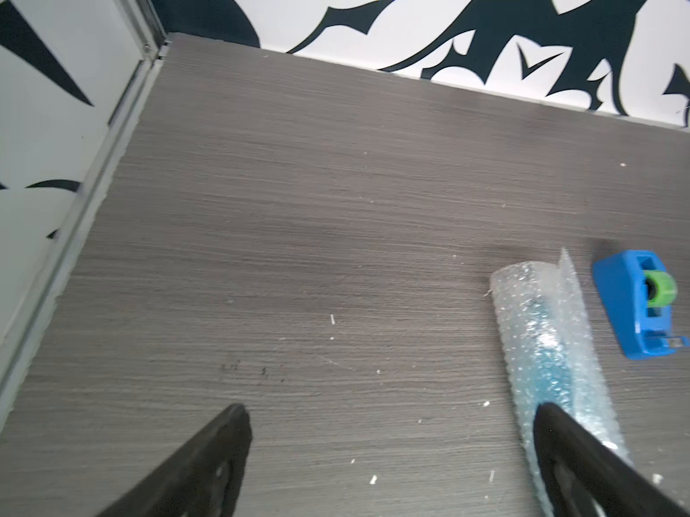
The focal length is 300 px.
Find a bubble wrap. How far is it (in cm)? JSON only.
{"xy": [542, 317], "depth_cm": 27.6}
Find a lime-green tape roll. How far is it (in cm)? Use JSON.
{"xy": [663, 284], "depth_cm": 33.7}
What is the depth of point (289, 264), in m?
0.321
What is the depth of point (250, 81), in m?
0.426
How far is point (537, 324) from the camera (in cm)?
27.3
